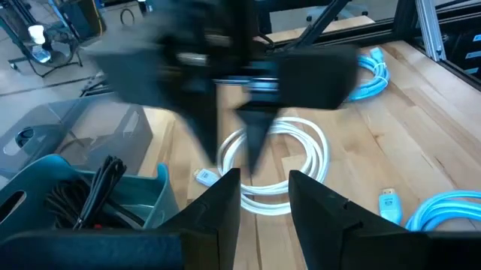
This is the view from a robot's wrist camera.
In this wrist-cam shot, is the blue bin at pixel x=143, y=194 on the left or the right side of the fingers? Reply in plain English.
Answer:
Easy: left.
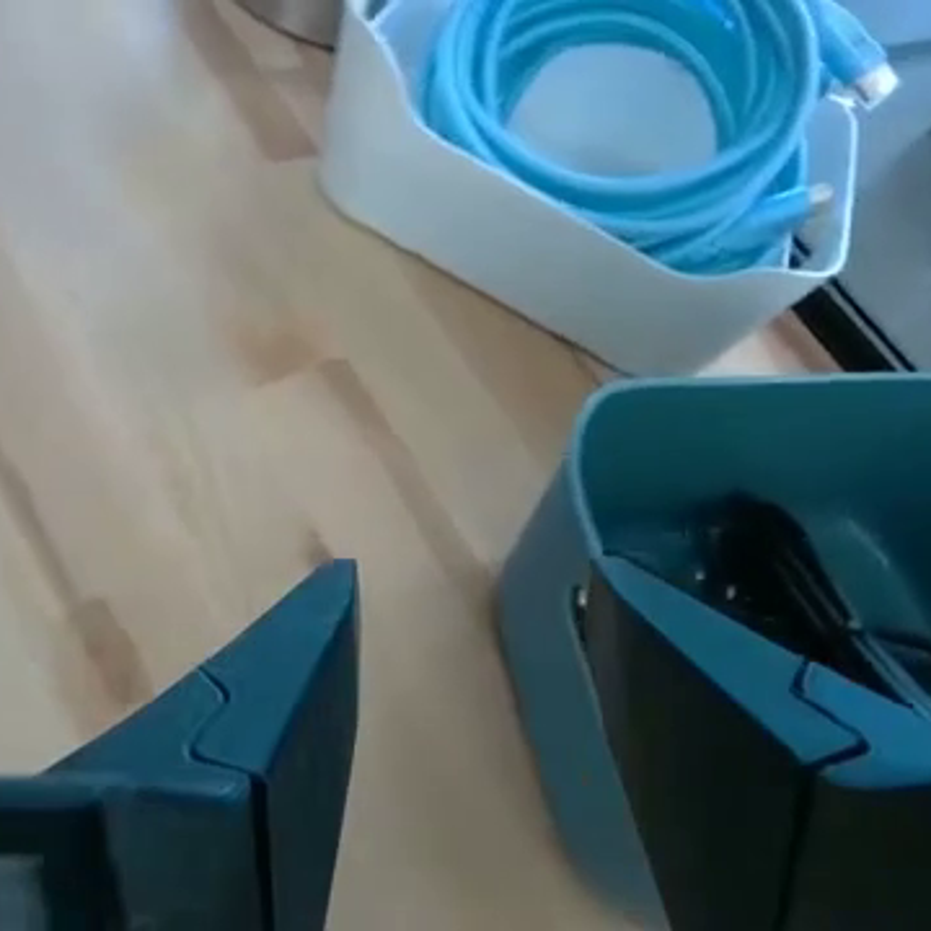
In this wrist-cam shot, is the teal bin at pixel x=924, y=474 on the left or the right side of the fingers? Reply in plain English.
Answer:
Easy: right.
